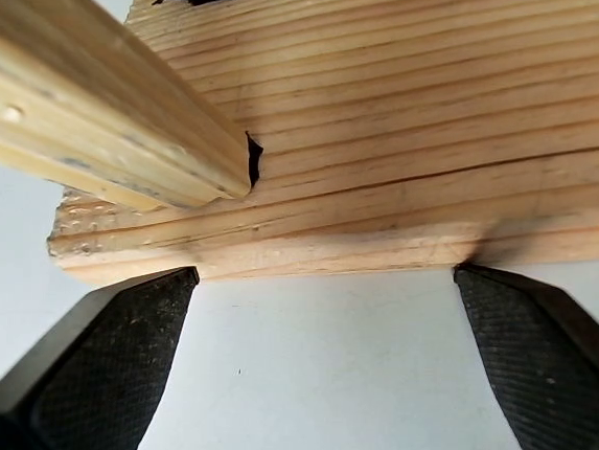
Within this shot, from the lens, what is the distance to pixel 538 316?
0.06 meters

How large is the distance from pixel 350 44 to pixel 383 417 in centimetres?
12.6

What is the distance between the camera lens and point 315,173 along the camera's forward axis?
9.2cm

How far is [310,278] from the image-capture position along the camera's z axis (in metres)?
0.11

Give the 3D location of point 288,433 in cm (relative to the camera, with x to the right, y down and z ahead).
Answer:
(-0.3, 6.2, 8.9)

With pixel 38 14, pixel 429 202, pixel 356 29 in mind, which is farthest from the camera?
pixel 356 29

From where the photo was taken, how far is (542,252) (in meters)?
0.09

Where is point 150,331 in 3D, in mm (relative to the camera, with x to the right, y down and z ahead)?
(-35, 25, 73)

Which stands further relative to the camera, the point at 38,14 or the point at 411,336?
the point at 411,336

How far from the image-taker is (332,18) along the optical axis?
13.1 cm

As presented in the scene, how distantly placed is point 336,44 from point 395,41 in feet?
0.07

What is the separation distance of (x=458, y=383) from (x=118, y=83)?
11.0 centimetres

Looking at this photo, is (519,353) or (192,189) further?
(192,189)

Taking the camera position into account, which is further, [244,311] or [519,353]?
[244,311]

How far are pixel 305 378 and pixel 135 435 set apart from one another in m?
0.05

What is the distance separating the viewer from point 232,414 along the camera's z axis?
95 mm

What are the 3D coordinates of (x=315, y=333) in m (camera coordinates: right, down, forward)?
(0.005, 0.036, 0.101)

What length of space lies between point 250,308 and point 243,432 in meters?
0.04

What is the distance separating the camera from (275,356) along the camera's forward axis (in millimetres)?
100

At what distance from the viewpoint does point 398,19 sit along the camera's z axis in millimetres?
122

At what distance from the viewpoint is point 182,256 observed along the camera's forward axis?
10.3 centimetres

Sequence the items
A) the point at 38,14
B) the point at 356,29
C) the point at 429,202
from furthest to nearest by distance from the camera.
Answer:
1. the point at 356,29
2. the point at 429,202
3. the point at 38,14

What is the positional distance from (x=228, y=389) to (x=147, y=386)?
34 mm
